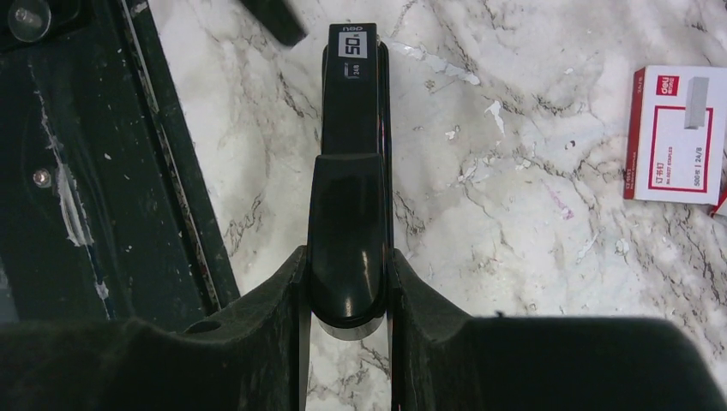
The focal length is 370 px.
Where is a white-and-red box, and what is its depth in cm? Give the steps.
Pixel: (677, 124)
Opposite edges: (671, 201), (682, 65)
Size in pixels = √((682 − 671)² + (201 − 65)²) = 136 px
True size ≈ 6.8 cm
Distance = focal length × true size / size in pixels = 370 × 6.8 / 136 = 18.5 cm
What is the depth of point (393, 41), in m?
0.213
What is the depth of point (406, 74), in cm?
21.1
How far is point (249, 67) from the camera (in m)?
0.224
